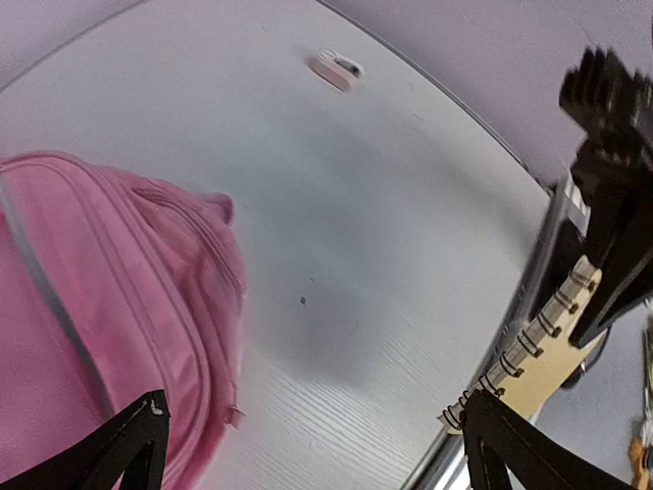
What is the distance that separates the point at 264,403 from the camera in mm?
288

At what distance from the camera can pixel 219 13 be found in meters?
0.448

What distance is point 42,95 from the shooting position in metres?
0.333

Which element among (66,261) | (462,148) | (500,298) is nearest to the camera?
(66,261)

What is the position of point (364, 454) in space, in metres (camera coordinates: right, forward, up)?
(0.046, 0.290, -0.209)

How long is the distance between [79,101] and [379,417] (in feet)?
1.644

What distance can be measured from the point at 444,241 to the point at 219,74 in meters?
0.351

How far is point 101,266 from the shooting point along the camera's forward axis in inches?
7.34

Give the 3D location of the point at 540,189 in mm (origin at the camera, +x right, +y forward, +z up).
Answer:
(362, 479, 80)

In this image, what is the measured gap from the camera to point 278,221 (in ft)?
1.154

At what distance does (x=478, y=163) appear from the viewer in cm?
45.6

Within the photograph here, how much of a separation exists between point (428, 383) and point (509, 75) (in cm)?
45.7

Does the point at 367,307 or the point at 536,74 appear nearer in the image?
the point at 367,307

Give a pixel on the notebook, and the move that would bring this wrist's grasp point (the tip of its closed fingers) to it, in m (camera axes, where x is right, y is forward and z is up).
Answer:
(546, 351), offset (0.104, 0.035, 0.002)

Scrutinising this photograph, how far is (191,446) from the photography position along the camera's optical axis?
7.17 inches

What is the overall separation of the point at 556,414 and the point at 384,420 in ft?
0.852

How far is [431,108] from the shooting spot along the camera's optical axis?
47.2 centimetres

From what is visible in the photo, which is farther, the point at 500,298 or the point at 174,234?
the point at 500,298
